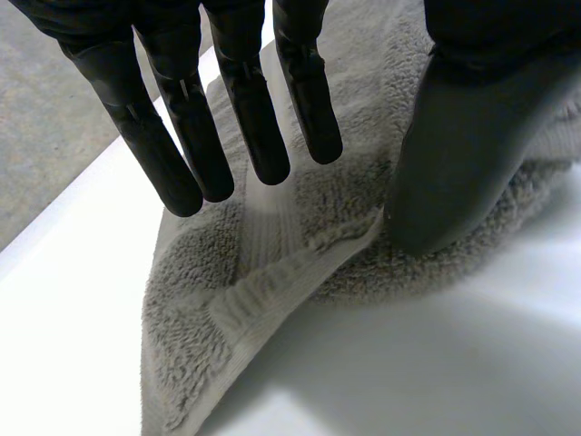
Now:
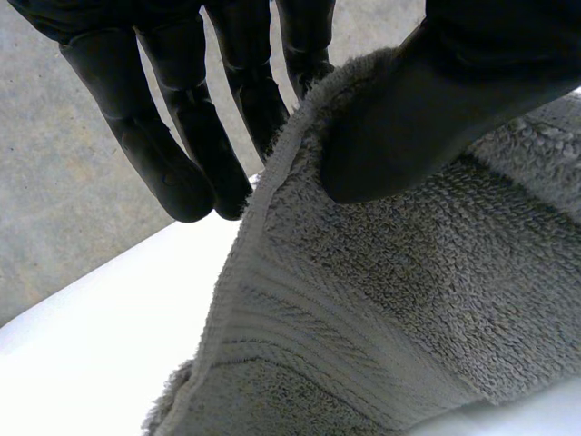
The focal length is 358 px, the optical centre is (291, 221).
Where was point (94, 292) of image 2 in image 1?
out of view
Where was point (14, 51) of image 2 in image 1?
out of view
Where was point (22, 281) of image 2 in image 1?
out of view
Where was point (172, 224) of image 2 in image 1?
[46, 208]
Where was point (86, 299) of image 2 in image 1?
out of view
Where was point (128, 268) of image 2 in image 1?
[5, 268]
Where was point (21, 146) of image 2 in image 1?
out of view
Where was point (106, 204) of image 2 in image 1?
out of view
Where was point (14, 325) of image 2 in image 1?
out of view
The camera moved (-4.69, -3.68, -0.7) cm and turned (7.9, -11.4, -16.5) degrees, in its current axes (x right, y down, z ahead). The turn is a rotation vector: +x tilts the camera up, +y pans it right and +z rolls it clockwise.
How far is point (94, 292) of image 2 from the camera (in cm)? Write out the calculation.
In image 1: out of view, so can't triangulate
Depth ≈ 50.4 cm
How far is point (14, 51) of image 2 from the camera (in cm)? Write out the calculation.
In image 1: out of view, so can't triangulate
Depth ≈ 49.9 cm
